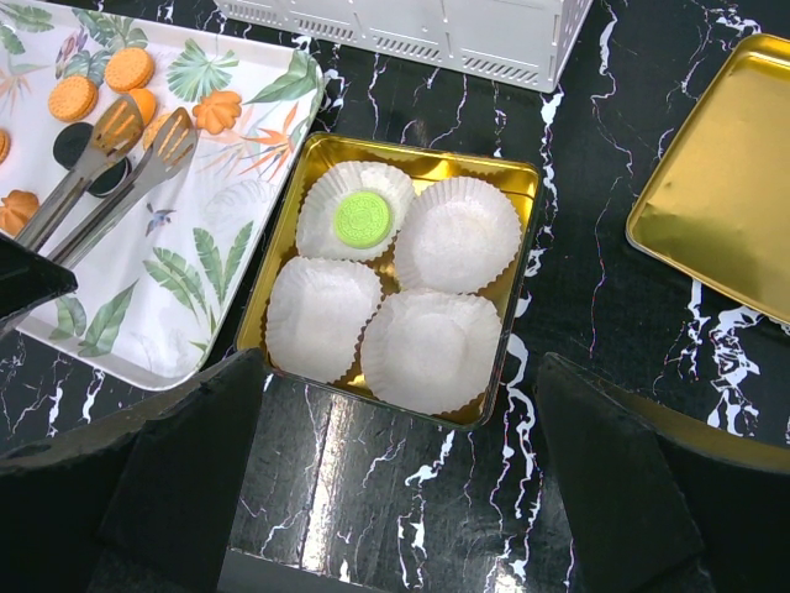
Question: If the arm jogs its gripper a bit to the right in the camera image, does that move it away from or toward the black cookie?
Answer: away from

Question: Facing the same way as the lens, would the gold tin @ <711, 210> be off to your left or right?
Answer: right

